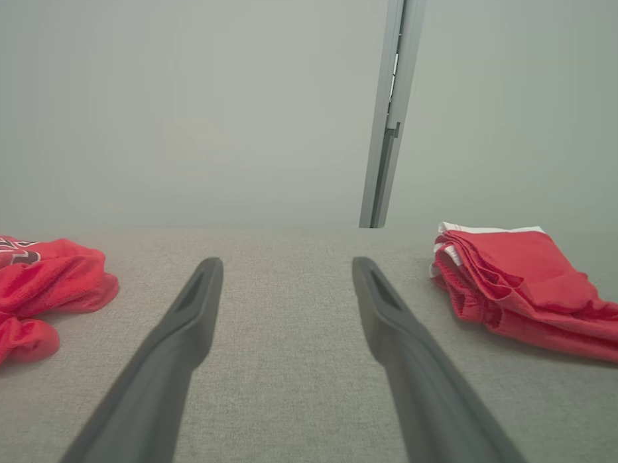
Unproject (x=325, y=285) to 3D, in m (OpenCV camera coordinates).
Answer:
(0.018, 0.059, 0.351)

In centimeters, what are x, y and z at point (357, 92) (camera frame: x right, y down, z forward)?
(10.4, -29.7, 70.9)

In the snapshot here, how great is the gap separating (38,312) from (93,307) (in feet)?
0.14

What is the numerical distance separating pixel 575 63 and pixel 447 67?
287 millimetres

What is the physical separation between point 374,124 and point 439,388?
0.74m

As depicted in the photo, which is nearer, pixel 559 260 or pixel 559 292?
pixel 559 292

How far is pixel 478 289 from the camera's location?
28.6 centimetres

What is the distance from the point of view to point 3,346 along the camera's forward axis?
0.22 metres

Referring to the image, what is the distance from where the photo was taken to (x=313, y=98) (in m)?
0.70

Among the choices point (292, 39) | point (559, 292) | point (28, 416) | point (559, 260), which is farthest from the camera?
point (292, 39)

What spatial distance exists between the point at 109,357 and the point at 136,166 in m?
0.58

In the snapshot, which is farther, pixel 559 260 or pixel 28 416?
pixel 559 260

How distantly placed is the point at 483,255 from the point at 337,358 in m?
0.17

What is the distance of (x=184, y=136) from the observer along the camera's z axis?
706mm

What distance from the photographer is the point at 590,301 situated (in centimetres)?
26.8

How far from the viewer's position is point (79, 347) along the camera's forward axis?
0.839ft

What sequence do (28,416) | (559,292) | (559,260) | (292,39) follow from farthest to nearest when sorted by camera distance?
(292,39)
(559,260)
(559,292)
(28,416)

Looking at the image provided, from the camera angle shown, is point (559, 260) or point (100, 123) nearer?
point (559, 260)

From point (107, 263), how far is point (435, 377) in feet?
1.37

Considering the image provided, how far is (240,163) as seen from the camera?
29.27 inches

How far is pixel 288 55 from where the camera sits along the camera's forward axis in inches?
26.23

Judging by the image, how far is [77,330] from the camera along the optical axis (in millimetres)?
272

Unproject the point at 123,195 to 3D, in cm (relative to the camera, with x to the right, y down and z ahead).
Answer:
(-43.6, -8.6, 74.2)
